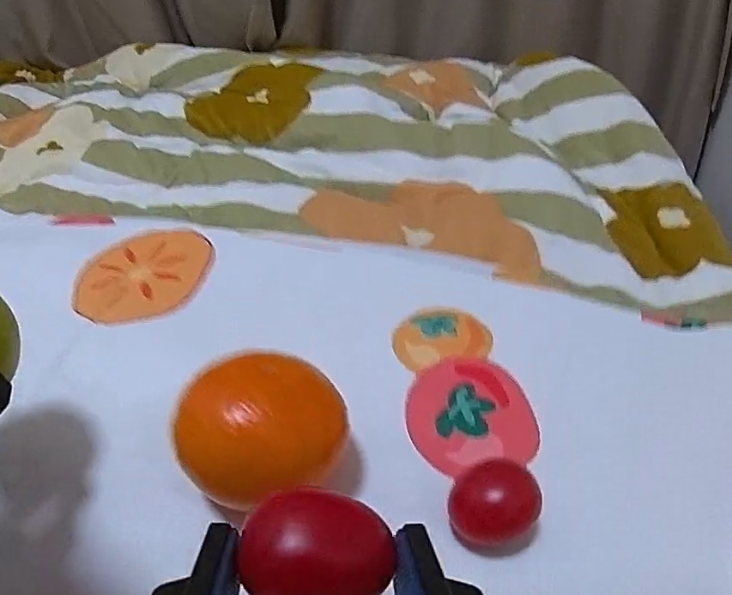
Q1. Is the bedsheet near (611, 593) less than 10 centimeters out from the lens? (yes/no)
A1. no

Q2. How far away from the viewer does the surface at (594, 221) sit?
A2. 62.5 centimeters

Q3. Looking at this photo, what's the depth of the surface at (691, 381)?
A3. 23.4 centimeters

